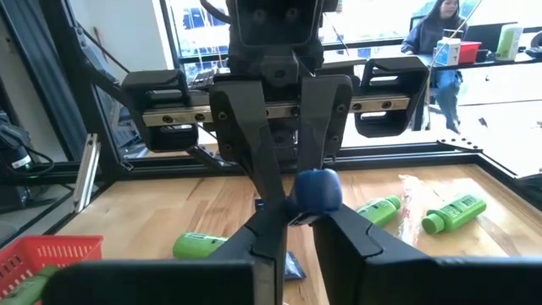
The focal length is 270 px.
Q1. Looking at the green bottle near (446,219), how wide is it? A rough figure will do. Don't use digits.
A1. three centimetres

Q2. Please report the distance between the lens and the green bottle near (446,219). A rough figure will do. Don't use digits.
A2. thirty-five centimetres

